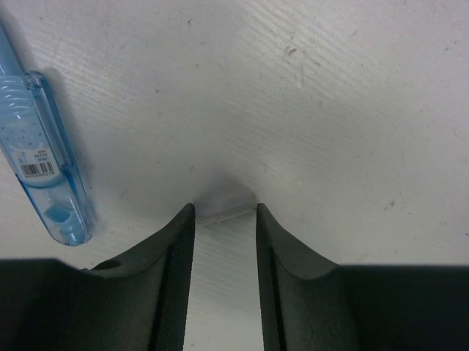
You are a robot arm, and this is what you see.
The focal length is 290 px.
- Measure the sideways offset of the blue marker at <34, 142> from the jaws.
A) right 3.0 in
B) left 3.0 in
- B)
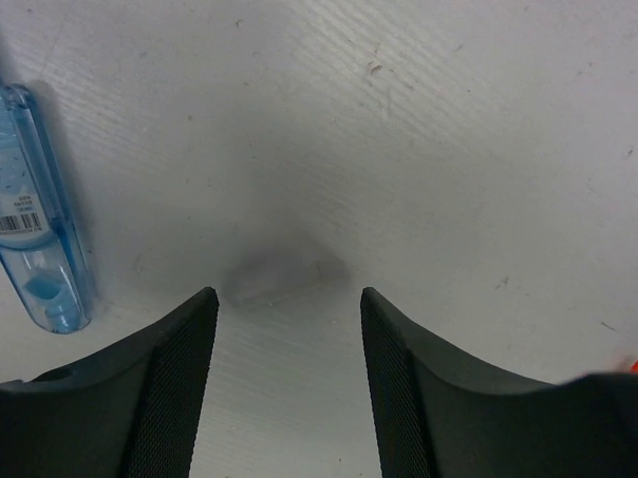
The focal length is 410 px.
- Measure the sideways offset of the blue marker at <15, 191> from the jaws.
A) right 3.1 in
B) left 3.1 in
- B)
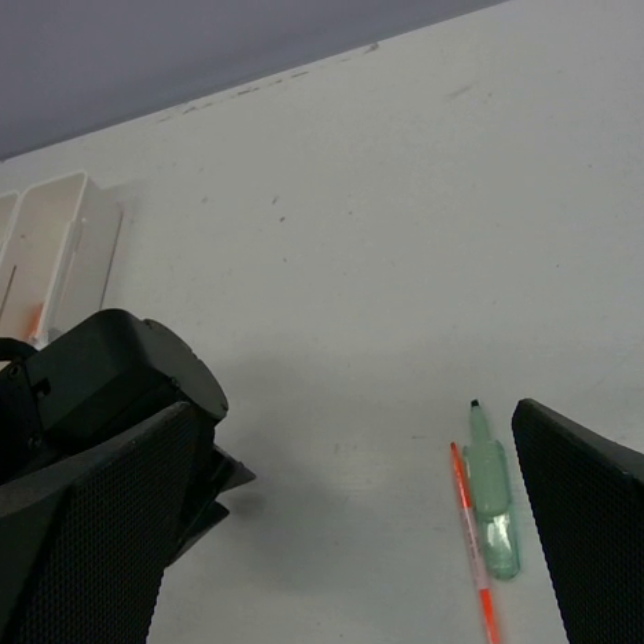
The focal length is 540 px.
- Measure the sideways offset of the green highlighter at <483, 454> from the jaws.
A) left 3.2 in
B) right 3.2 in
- B)
